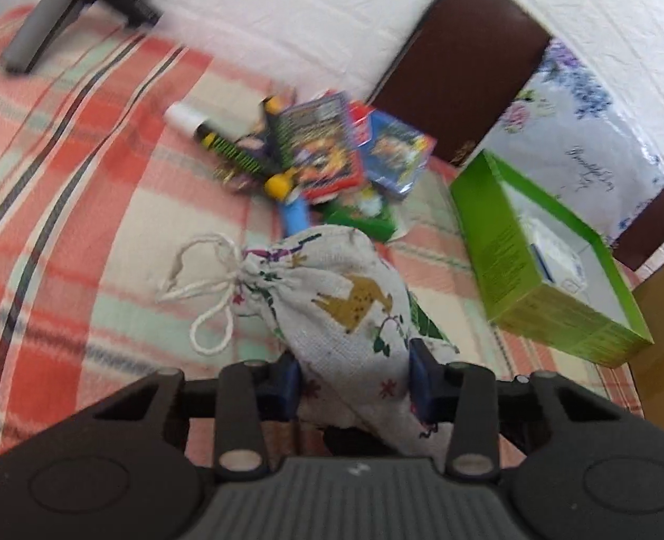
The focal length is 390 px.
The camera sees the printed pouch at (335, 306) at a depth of 12 cm.
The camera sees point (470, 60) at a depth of 43 cm.
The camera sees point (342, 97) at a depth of 30 cm.
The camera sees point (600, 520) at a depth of 4 cm.
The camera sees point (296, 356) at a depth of 12 cm.
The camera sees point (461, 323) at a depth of 31 cm.
